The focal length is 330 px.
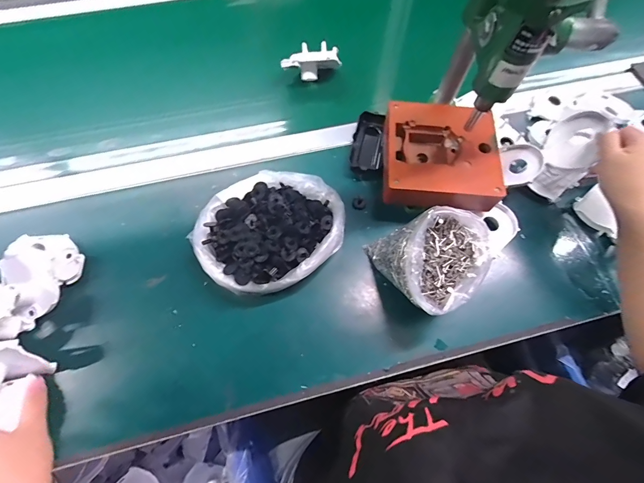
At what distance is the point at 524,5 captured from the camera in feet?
0.894

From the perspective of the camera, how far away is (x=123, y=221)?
47.4cm

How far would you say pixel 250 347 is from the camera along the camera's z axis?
1.397 feet

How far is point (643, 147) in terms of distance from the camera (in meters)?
0.370

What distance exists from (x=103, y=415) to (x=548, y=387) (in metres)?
0.451

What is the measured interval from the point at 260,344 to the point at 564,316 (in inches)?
15.53

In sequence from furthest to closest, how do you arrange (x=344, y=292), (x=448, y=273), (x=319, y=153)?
(x=319, y=153)
(x=344, y=292)
(x=448, y=273)

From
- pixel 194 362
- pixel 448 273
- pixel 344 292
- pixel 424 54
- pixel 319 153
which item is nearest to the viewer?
pixel 448 273

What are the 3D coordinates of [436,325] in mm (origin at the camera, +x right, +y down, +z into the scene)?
(146, 107, 419)

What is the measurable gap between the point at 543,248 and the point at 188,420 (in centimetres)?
51.3

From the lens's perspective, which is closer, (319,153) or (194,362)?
(194,362)

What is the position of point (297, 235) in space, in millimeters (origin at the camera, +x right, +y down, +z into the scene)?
(-31, -8, 414)

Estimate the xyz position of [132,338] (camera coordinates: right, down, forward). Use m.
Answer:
(-0.237, 0.121, 0.411)

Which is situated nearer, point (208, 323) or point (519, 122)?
point (208, 323)

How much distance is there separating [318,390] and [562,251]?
0.383 meters

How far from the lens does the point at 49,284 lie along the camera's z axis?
0.415m

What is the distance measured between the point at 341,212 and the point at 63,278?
0.372 m

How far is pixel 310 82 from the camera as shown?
0.597m

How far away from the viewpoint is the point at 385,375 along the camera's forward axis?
0.397 m

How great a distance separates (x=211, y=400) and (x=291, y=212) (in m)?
0.249

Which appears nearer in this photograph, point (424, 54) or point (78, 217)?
point (78, 217)

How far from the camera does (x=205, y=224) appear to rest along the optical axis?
43.2 centimetres

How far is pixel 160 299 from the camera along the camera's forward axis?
16.91 inches
